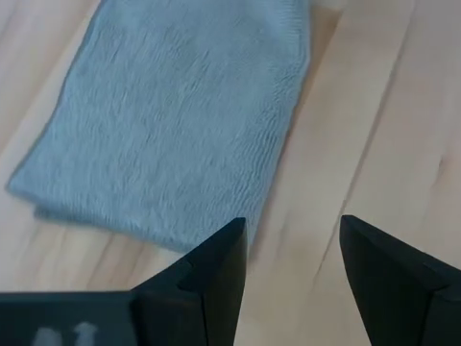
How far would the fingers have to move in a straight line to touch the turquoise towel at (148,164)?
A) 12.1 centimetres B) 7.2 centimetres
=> A
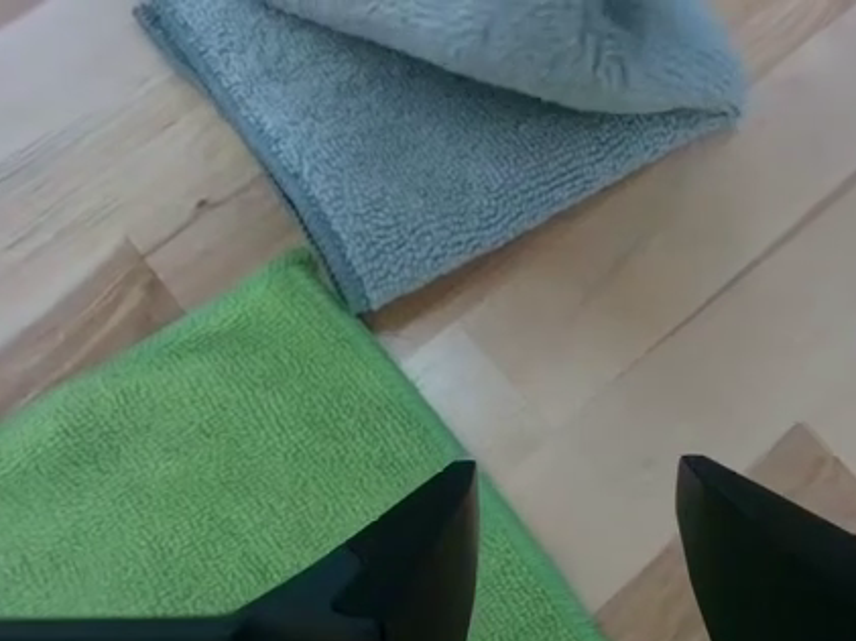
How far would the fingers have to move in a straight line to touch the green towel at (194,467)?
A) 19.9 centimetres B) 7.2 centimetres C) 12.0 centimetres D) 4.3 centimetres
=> C
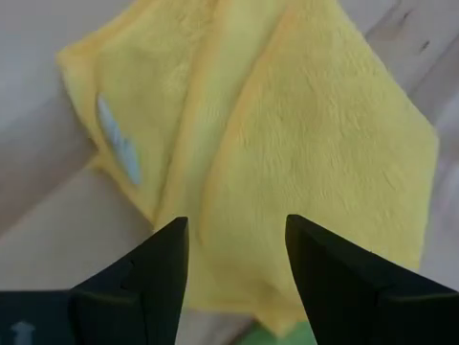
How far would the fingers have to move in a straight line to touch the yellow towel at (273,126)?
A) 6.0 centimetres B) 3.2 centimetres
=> A
